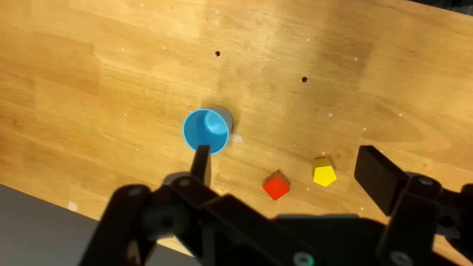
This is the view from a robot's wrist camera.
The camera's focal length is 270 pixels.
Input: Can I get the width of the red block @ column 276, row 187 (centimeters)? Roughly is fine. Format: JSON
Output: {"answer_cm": 5}
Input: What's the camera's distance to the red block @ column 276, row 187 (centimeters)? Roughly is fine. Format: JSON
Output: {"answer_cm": 50}
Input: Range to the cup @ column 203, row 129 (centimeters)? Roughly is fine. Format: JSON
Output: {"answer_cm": 50}
